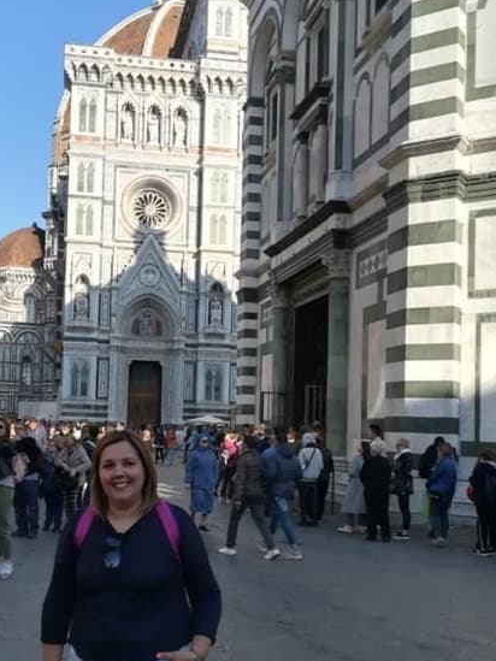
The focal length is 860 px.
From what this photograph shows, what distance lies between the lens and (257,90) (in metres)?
25.9

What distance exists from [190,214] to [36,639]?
5265 cm

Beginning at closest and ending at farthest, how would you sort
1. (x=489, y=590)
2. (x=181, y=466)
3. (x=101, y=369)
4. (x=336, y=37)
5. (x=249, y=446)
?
1. (x=489, y=590)
2. (x=249, y=446)
3. (x=336, y=37)
4. (x=181, y=466)
5. (x=101, y=369)

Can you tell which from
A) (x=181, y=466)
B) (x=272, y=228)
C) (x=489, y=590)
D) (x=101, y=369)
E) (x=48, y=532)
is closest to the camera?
(x=489, y=590)

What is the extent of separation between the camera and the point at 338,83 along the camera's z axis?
61.1ft

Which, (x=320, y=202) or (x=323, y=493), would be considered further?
(x=320, y=202)

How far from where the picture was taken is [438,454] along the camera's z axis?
13011mm

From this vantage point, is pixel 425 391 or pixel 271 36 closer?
pixel 425 391

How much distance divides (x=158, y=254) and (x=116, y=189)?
5.12 metres

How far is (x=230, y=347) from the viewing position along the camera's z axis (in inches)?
2275

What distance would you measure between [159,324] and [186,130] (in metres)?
13.2

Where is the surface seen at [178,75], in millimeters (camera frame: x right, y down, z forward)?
(-4619, -16832, 57773)

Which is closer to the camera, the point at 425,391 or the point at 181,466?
the point at 425,391

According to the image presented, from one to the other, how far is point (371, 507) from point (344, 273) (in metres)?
6.38

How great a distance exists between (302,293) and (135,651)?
19.0 m

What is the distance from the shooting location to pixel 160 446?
40836 millimetres

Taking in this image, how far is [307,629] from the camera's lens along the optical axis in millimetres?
6992

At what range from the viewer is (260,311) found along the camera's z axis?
24963mm

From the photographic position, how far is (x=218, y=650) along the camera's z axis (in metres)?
6.17

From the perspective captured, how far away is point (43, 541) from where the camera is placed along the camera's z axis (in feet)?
40.6

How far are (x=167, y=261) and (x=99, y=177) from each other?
23.0 ft

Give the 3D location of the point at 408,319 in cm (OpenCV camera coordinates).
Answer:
(263, -17, 1432)

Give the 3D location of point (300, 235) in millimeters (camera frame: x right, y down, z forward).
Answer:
(1212, -2212, 20382)
